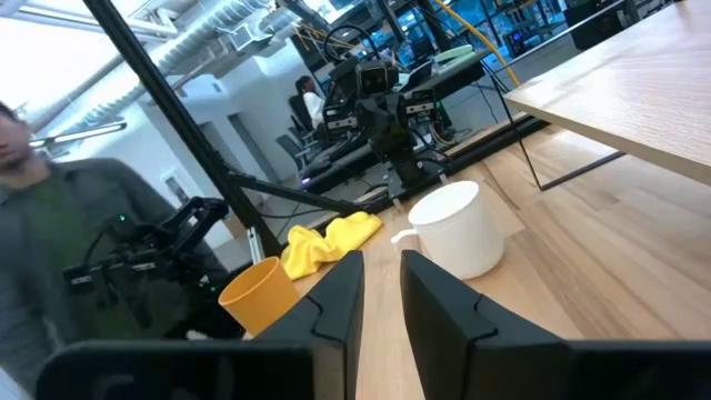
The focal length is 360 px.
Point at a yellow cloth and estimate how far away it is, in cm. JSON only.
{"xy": [312, 250], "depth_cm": 67.5}
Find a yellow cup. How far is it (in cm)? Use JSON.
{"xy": [260, 295], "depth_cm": 40.7}
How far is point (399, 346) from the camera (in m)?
0.382
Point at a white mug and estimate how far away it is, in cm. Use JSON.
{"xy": [450, 220], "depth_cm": 38.1}
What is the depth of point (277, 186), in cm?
78.9
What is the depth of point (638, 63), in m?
0.291
